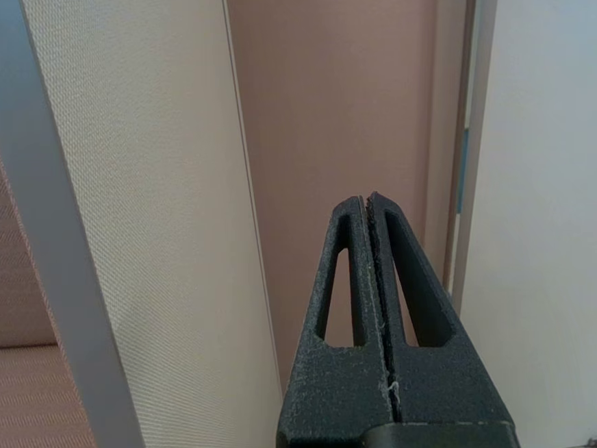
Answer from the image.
Euclidean the surface at (426, 199)–the surface at (414, 201) (centimetres): 1.7
closer: the surface at (317, 220) or the beige panel seen at (159, 217): beige panel seen at (159, 217)
the surface at (414, 201) camera depth (centimetres): 61.5
